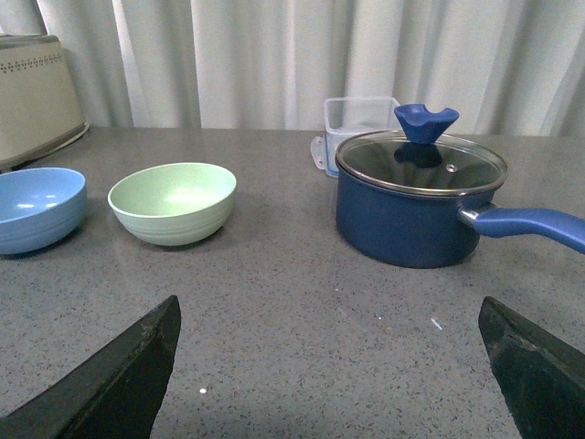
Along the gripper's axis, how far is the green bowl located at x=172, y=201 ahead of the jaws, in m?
roughly 0.328 metres
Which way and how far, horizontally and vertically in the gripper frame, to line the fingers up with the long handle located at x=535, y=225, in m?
right by 0.171 metres, down by 0.065 metres
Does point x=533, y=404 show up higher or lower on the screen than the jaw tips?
lower
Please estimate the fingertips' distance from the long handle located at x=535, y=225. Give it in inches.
roughly 9.5 inches
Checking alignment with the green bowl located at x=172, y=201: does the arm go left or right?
left
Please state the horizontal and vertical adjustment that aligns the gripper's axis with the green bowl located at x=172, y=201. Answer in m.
left by 0.159 metres, down by 0.132 metres
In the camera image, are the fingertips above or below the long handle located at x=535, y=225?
below
